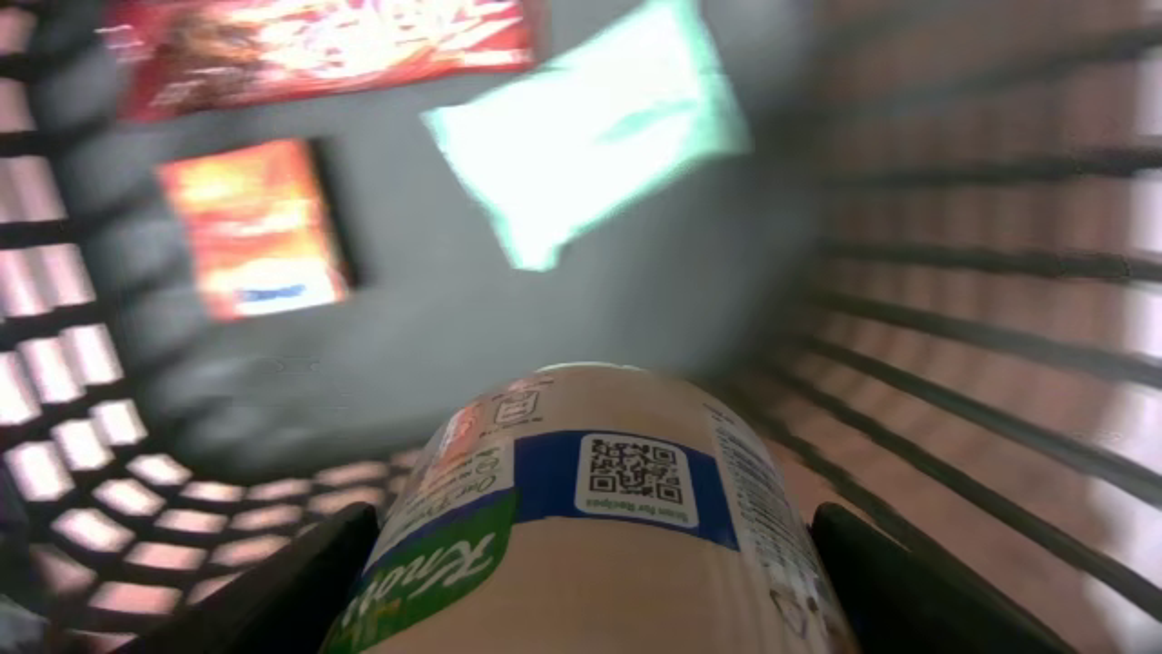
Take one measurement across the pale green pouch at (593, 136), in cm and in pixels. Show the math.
Physical size ~ 14.8 cm
Opposite edges: (474, 197), (722, 71)
Size in pixels = sqrt((722 - 474)**2 + (197 - 71)**2) = 278 px
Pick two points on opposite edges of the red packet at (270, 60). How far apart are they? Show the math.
Physical size ~ 17.8 cm
Opposite edges: (120, 60), (534, 60)
Size in pixels = 534 - 120 = 414 px
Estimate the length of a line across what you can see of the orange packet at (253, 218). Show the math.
Physical size ~ 7.1 cm
Opposite edges: (232, 150), (282, 312)
Size in pixels = sqrt((282 - 232)**2 + (312 - 150)**2) = 170 px
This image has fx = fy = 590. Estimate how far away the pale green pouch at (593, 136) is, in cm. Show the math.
Distance from the camera = focal length * physical size / size in pixels = 590 * 14.8 / 278 = 31.4 cm
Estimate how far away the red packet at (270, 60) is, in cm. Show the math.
Distance from the camera = focal length * physical size / size in pixels = 590 * 17.8 / 414 = 25.4 cm
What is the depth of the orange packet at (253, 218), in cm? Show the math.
Distance from the camera = focal length * physical size / size in pixels = 590 * 7.1 / 170 = 24.6 cm
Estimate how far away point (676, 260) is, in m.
0.330
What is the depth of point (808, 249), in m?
0.335
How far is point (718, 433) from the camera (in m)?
0.086
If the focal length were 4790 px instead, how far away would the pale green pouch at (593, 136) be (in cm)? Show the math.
Distance from the camera = focal length * physical size / size in pixels = 4790 * 14.8 / 278 = 255.0 cm
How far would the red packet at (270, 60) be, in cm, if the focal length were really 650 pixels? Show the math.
Distance from the camera = focal length * physical size / size in pixels = 650 * 17.8 / 414 = 27.9 cm
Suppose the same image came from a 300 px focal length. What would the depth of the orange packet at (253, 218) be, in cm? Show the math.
Distance from the camera = focal length * physical size / size in pixels = 300 * 7.1 / 170 = 12.5 cm
